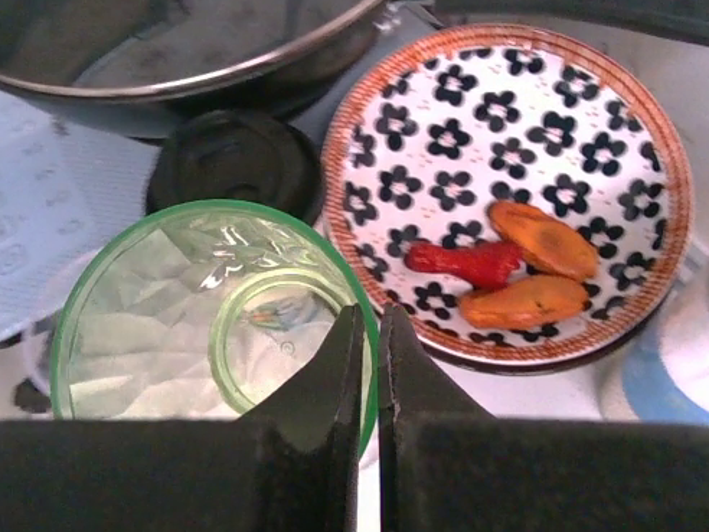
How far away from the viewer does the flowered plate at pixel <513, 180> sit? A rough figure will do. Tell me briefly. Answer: The depth of the flowered plate at pixel <513, 180> is 13 inches.
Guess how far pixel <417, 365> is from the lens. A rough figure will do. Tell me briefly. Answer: The camera is separated from pixel <417, 365> by 4 inches.
